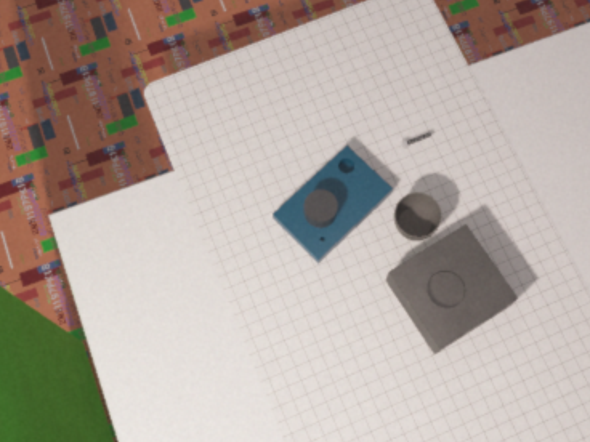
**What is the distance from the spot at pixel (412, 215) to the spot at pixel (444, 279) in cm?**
9.1

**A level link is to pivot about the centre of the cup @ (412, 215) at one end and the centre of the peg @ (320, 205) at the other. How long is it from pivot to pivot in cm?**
10.7

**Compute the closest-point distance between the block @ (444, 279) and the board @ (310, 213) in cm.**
6.6

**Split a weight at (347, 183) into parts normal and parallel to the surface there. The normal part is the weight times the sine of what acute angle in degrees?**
90

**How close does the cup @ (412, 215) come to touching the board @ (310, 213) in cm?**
2.0

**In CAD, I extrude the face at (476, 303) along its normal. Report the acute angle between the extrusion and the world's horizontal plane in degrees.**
90

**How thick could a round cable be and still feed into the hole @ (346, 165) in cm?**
1.8

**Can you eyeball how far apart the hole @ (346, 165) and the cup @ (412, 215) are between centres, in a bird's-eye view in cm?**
10.0

